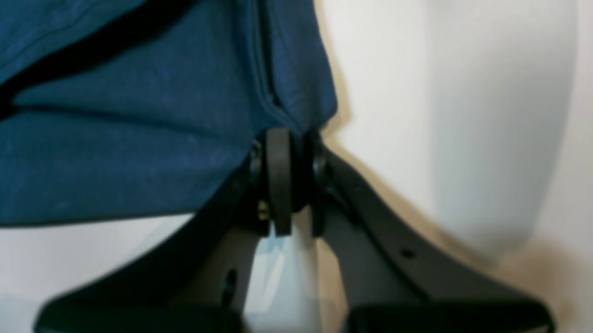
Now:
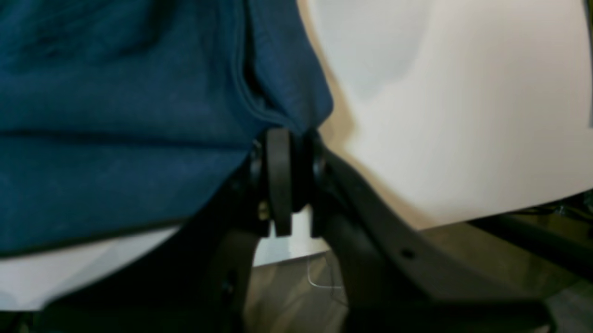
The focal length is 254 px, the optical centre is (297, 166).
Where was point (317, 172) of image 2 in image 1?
on the gripper
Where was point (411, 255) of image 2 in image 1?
on the gripper
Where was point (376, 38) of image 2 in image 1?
[494, 207]
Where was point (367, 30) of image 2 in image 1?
[485, 202]
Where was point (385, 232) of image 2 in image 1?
on the gripper
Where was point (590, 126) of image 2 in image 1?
out of view
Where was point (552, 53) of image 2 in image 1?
out of view
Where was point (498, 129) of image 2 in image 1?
out of view
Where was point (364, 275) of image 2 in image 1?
on the gripper
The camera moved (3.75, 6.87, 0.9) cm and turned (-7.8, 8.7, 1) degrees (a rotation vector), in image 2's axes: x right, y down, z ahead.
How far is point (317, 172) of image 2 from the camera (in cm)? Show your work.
Match in image 1: it moves with the camera, so can't triangulate
Depth ≈ 9.0 cm
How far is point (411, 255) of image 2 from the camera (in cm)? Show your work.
Match in image 1: it moves with the camera, so can't triangulate
Depth ≈ 5.8 cm
